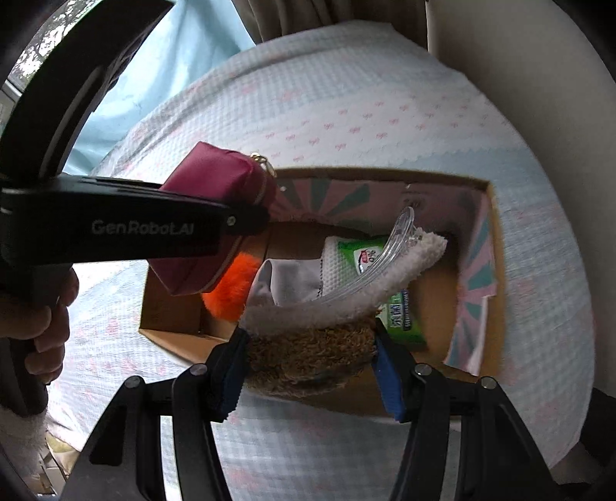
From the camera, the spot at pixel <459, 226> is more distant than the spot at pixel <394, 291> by 3.0 inches.
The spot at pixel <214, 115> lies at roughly 15.7 inches from the camera.
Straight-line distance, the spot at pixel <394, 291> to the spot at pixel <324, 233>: 6.0 inches.
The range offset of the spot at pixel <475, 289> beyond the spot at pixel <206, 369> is 2.9 inches.
